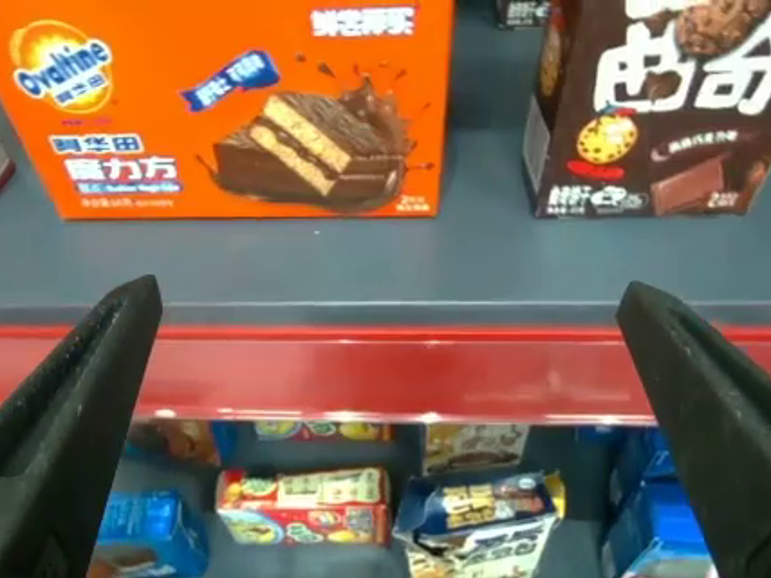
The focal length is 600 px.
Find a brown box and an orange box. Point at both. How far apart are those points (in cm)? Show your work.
Brown box: at (678, 80), depth ≈ 21.2 cm
Orange box: at (201, 109), depth ≈ 22.5 cm
Gap across the image ≈ 17.3 cm
Depth gap = 22.5 - 21.2 = 1.3 cm
Distance = √(gap across the image² + depth gap²) = √(17.3² + 1.3²) = 17.3 cm
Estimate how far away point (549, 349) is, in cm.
22.2
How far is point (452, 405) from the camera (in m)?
0.230
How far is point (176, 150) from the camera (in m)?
0.239
